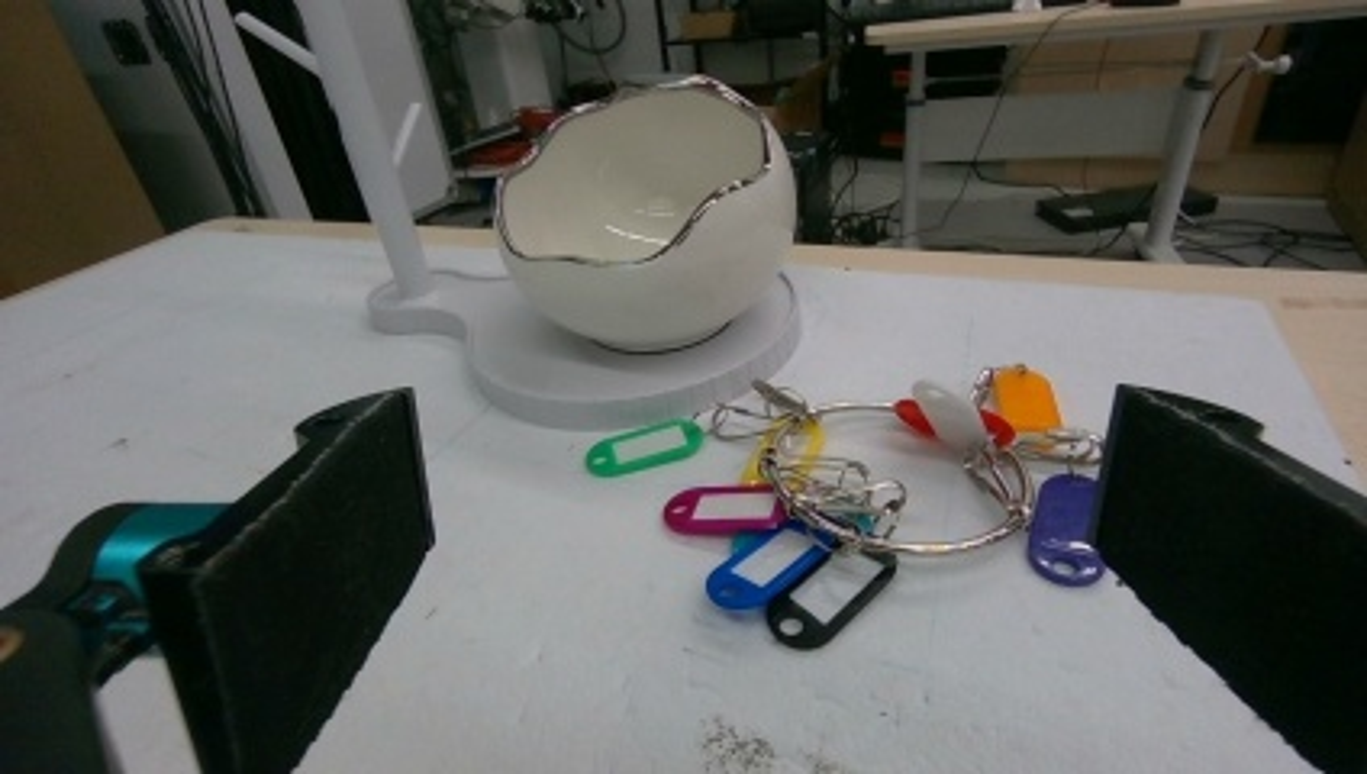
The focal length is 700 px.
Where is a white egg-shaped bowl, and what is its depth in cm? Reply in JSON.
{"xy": [646, 201], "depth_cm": 35.9}
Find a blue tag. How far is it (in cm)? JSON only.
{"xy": [1065, 559], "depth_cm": 20.9}
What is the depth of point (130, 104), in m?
1.868
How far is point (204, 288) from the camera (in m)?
0.497
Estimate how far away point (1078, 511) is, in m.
0.221
